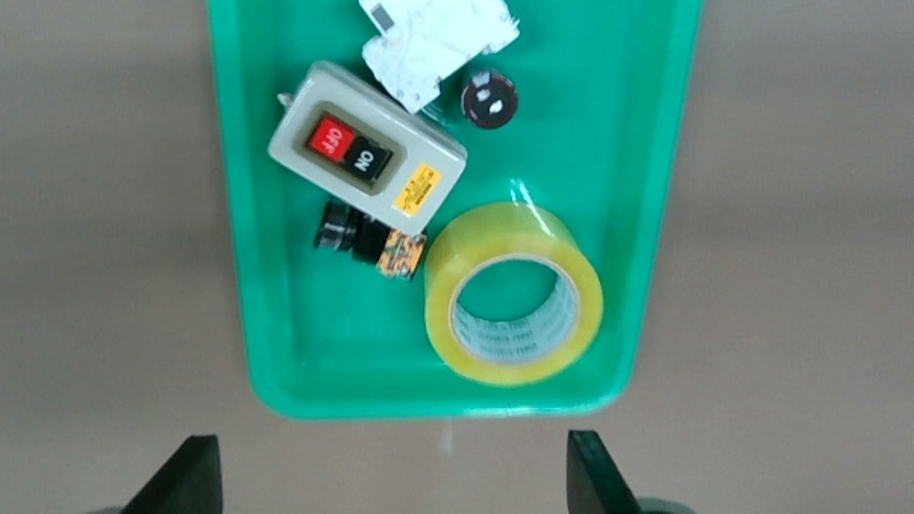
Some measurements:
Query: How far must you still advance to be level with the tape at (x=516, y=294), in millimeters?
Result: 250 mm
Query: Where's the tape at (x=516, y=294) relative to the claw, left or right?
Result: right
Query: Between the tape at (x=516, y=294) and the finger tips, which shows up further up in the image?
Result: the tape at (x=516, y=294)
